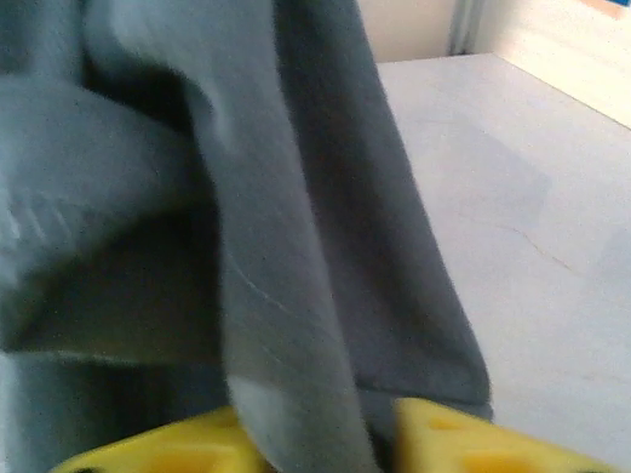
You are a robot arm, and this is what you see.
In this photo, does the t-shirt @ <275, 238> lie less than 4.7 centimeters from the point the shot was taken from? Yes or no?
No.

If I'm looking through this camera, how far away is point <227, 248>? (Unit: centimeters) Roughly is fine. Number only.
6

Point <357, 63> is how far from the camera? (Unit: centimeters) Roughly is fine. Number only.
8

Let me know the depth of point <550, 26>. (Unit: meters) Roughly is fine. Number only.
0.68

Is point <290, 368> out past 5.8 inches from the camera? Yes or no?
No.

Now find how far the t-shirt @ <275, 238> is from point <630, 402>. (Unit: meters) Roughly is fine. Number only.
0.33

